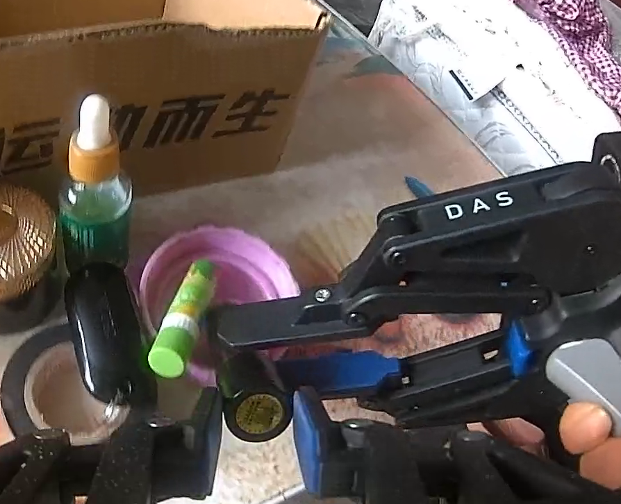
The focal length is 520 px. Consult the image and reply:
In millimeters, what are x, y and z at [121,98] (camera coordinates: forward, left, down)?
(215, 83, -70)

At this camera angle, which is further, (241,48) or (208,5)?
(208,5)

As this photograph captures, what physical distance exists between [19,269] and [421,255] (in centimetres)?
15.2

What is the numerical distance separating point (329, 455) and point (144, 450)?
3.7 centimetres

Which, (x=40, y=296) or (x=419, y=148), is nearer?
(x=40, y=296)

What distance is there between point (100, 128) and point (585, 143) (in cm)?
48.4

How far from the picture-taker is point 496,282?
16.6 cm

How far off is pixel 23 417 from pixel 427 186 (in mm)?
304

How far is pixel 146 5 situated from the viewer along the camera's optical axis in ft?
1.276

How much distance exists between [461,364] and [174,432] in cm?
13.9

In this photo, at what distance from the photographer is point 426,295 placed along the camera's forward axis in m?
0.165

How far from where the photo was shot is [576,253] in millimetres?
155

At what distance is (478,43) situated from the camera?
0.562 meters

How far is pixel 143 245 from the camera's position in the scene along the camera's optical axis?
0.861ft

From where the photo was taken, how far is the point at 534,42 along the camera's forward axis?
0.497m

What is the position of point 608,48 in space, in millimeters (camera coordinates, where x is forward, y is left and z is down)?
(600, -421, -285)

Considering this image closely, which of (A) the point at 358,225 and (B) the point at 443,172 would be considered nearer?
(A) the point at 358,225

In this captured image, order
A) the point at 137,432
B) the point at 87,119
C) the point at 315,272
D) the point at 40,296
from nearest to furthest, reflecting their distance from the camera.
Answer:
the point at 137,432 < the point at 87,119 < the point at 40,296 < the point at 315,272

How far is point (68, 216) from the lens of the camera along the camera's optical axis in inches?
7.91

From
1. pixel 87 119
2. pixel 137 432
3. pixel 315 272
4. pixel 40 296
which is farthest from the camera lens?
pixel 315 272

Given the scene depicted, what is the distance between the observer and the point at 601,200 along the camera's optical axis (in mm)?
142

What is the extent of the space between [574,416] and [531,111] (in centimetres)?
45.6

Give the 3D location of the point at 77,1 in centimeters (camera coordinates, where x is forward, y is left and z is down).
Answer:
(35.0, 18.0, -20.4)
